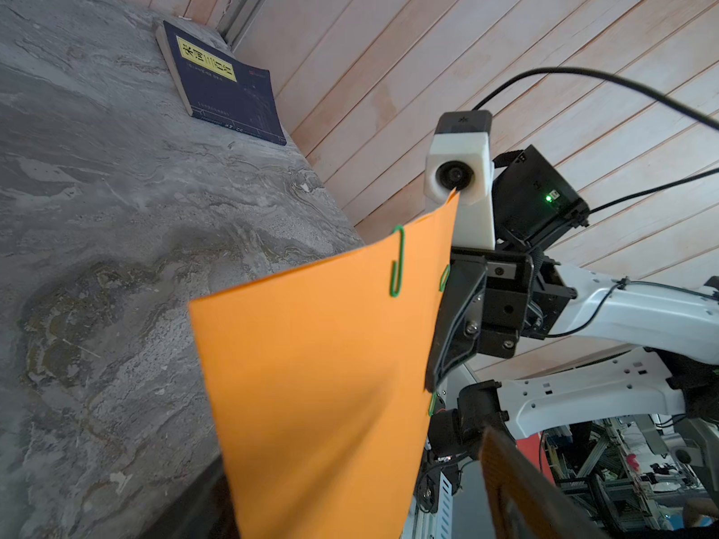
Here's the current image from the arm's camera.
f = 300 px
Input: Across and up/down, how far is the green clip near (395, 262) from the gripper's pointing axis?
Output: Go 8 mm right and 48 mm up.
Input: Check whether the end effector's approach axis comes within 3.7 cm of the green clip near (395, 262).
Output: No.
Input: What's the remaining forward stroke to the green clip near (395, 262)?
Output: Around 24 mm forward.
